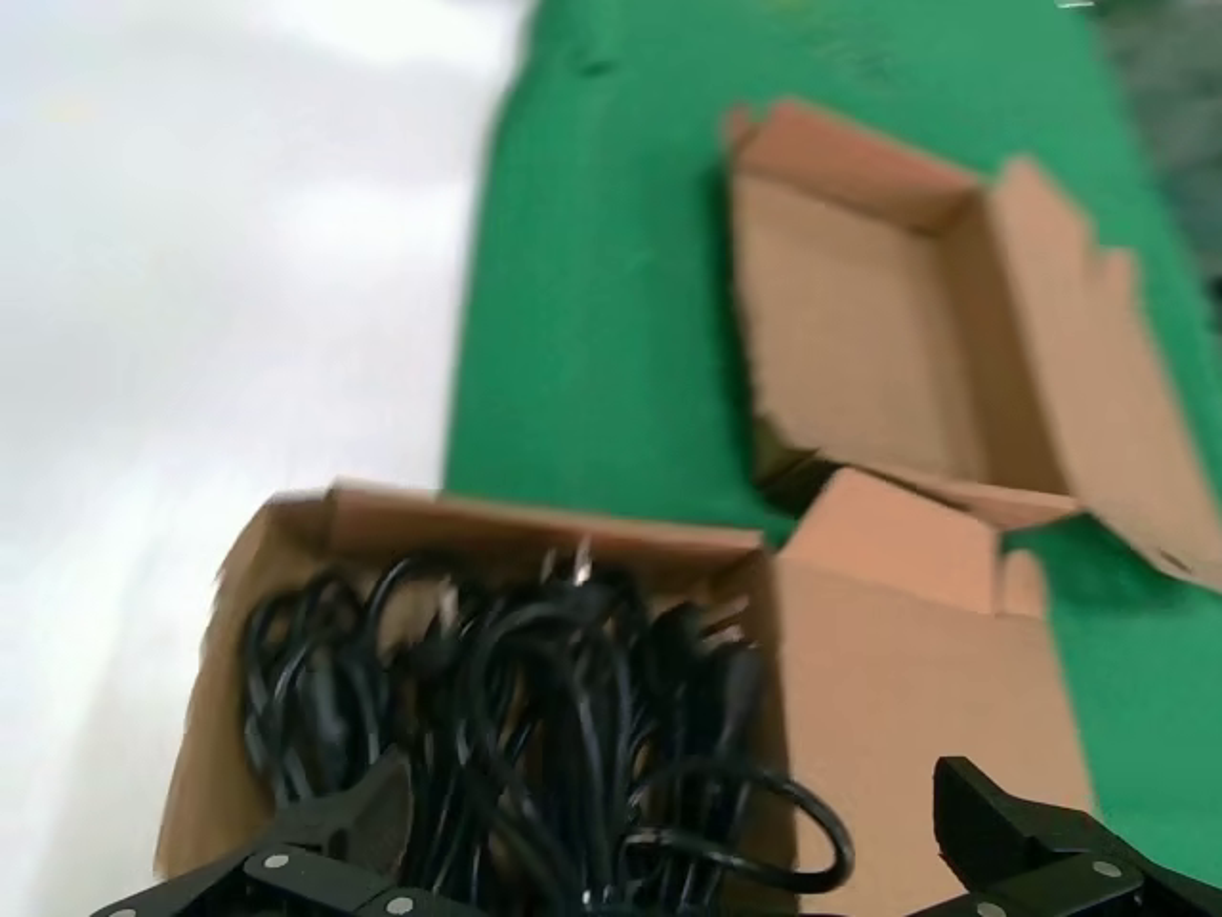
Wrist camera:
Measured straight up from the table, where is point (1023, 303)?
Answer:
4.9 centimeters
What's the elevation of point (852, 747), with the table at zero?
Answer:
4.4 centimeters
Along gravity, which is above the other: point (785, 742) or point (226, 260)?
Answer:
point (785, 742)
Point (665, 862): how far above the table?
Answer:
4.6 centimeters
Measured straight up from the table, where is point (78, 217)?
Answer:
0.0 centimeters
